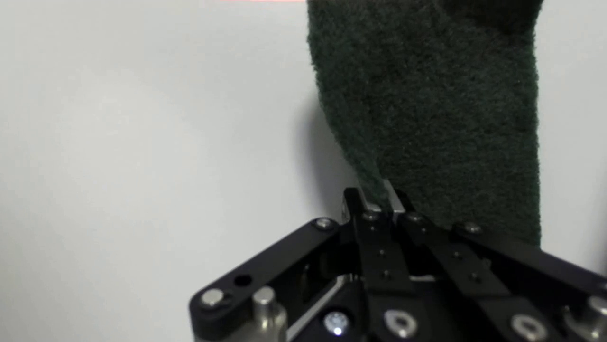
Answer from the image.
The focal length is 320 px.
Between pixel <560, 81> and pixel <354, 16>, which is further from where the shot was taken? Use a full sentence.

Comparing pixel <560, 81> and pixel <354, 16>, the more distant object is pixel <560, 81>.

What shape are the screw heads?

Round

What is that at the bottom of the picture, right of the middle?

It is a black robotic gripper with silver screws.

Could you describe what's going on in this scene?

A black mechanical gripper is reaching in from the bottom, with its tips at the edge of a dark green, fuzzy cloth. The cloth lies on a plain, pale surface that is mostly empty on the left.

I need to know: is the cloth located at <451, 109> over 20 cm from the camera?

no

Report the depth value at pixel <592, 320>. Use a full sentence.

The camera is separated from pixel <592, 320> by 8.2 cm.

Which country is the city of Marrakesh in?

Morocco

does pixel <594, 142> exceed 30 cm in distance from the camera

no

